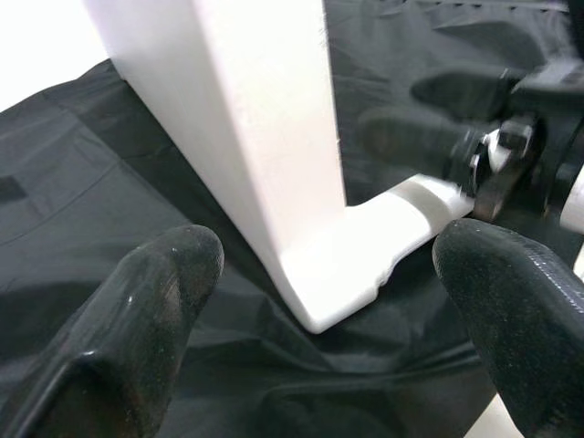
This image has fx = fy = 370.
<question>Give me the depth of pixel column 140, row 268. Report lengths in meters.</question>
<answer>0.070</answer>
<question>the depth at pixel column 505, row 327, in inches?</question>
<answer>2.8</answer>
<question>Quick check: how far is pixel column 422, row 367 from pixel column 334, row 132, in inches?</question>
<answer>5.4</answer>
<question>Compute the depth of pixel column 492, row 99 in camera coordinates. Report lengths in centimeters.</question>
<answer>17.7</answer>
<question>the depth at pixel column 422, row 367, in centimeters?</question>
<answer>20.1</answer>
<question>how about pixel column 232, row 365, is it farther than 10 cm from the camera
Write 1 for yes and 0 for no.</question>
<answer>1</answer>
